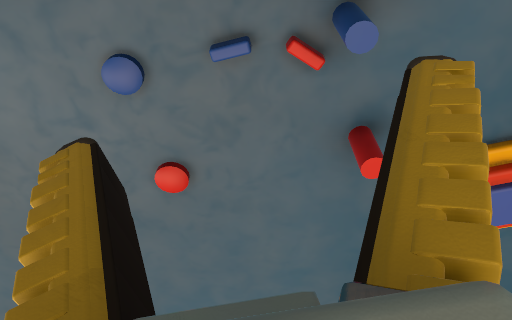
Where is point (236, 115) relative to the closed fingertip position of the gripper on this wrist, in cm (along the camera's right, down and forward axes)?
(-1.7, -3.4, 23.5)

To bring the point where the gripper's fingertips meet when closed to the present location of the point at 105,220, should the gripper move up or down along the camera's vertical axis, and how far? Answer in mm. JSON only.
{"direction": "down", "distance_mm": 25}

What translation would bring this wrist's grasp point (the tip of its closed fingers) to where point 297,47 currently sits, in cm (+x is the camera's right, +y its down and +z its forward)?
(3.6, -8.4, 18.0)

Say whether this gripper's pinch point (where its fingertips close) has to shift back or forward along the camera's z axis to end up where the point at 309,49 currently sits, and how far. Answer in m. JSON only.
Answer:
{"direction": "forward", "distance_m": 0.183}

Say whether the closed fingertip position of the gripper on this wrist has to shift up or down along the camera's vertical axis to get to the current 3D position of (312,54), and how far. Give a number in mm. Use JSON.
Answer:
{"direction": "up", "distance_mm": 79}

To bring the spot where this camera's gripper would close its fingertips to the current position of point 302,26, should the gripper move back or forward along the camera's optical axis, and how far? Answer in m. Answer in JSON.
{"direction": "forward", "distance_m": 0.186}

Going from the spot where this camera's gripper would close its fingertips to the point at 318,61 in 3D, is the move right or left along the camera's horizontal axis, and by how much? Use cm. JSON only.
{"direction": "right", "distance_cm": 5.5}

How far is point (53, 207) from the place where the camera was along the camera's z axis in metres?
0.105

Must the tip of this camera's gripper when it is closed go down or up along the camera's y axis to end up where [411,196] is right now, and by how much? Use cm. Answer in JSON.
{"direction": "down", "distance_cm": 1.7}

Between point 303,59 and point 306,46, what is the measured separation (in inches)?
0.42

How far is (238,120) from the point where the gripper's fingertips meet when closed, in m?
0.240

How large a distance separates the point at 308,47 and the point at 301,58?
0.011m

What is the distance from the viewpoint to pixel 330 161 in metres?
0.407

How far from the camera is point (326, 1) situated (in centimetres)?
31.5

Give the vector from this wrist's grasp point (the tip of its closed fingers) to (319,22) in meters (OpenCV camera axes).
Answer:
(0.055, -0.106, 0.185)

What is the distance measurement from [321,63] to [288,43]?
0.033 m

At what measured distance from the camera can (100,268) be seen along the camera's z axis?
8.5 centimetres

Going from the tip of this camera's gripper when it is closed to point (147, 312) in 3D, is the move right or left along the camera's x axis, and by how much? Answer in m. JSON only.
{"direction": "left", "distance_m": 0.025}

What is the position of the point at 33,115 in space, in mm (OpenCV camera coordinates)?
(-214, -43, 373)

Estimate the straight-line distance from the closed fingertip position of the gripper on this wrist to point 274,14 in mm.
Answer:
213
